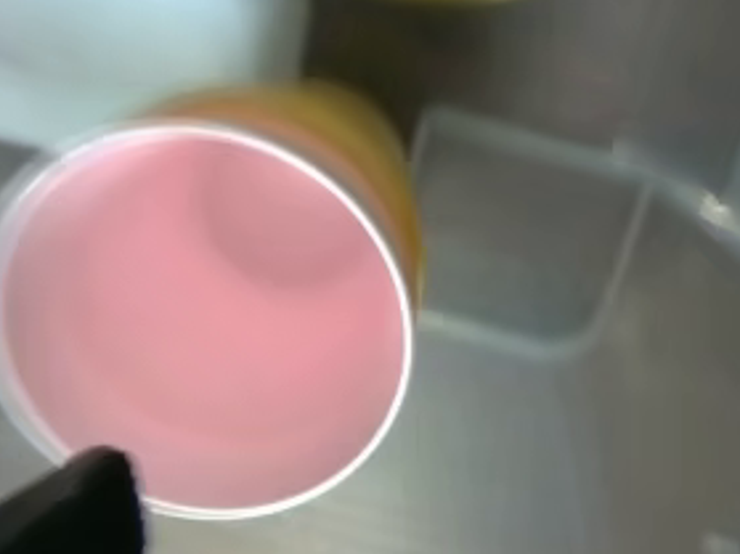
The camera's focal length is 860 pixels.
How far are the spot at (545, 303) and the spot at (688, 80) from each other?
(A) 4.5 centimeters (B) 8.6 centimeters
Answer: B
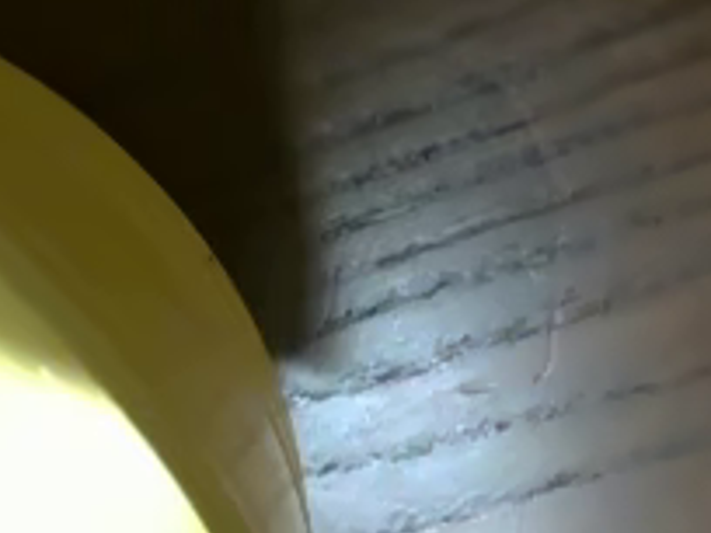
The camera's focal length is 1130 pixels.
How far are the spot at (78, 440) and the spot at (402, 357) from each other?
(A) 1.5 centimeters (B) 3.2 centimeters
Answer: B
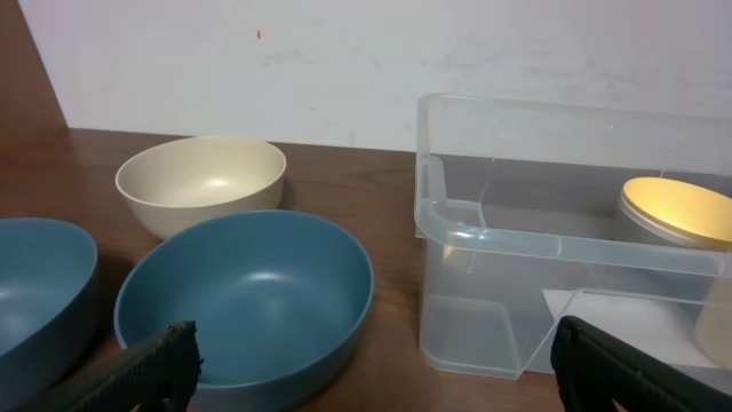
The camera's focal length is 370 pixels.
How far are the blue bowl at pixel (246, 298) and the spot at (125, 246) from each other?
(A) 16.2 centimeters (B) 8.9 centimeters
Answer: A
